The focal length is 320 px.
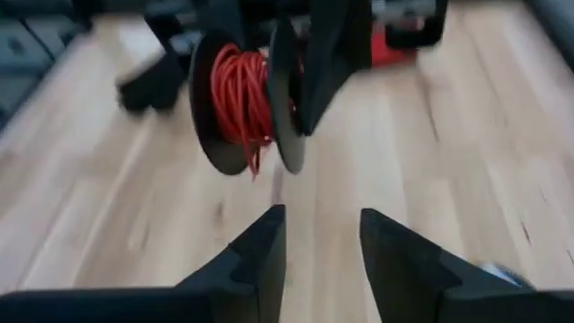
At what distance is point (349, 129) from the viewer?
36.6cm

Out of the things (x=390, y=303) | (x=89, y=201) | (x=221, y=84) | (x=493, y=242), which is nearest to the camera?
(x=390, y=303)

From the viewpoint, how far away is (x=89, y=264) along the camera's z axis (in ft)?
0.977

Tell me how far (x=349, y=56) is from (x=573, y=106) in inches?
13.31

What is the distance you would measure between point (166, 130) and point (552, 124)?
0.444 meters

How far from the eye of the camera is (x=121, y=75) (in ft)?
1.544

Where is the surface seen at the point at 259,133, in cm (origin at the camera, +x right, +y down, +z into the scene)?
(-1.2, -1.2, 13.8)

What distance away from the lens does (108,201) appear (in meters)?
0.338

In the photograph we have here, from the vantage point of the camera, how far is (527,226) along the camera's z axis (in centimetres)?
27.7

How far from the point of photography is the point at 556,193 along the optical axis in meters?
0.293

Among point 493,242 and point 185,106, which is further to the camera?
point 185,106

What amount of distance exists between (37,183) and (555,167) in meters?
0.553

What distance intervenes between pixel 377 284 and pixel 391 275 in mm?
10

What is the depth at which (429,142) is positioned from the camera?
0.344m

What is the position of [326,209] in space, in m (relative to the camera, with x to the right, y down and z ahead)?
(0.038, 0.046, 0.308)

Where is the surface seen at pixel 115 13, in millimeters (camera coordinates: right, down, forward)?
(-307, -265, 577)

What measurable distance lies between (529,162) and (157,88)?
440 millimetres

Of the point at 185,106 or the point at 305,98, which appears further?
the point at 185,106

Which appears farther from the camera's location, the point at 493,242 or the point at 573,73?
the point at 573,73

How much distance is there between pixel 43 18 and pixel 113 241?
1.733ft

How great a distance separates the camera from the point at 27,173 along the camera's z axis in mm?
373

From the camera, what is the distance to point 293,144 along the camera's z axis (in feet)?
0.482

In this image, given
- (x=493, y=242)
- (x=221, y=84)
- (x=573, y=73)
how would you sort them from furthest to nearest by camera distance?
(x=573, y=73) > (x=493, y=242) > (x=221, y=84)
